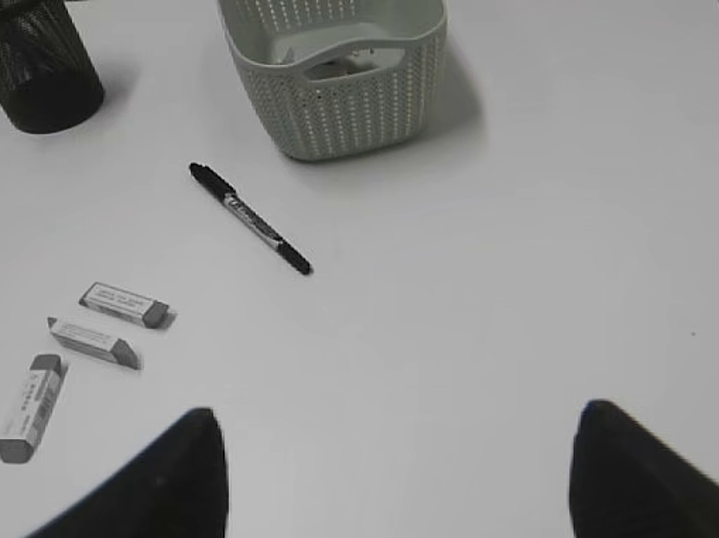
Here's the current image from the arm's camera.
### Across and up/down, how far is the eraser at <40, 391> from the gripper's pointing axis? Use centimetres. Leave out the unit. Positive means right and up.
-20.1, -13.2

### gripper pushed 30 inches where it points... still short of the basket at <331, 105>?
No.

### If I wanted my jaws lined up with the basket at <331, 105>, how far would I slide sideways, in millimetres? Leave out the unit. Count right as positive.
-41

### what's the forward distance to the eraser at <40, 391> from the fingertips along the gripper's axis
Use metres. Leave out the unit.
0.248

